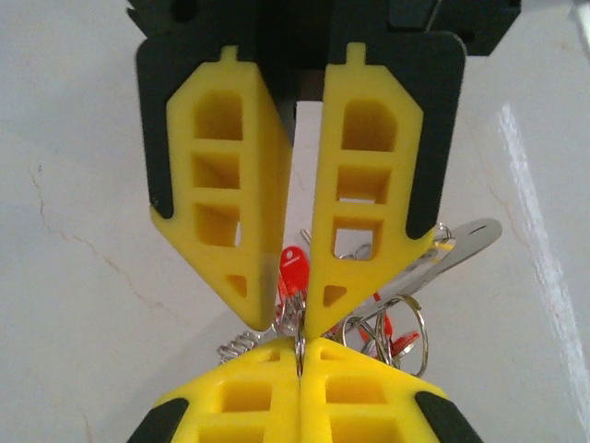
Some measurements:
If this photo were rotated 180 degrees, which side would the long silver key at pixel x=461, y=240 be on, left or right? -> left
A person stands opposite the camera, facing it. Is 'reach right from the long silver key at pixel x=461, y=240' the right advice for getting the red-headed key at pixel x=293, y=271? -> yes
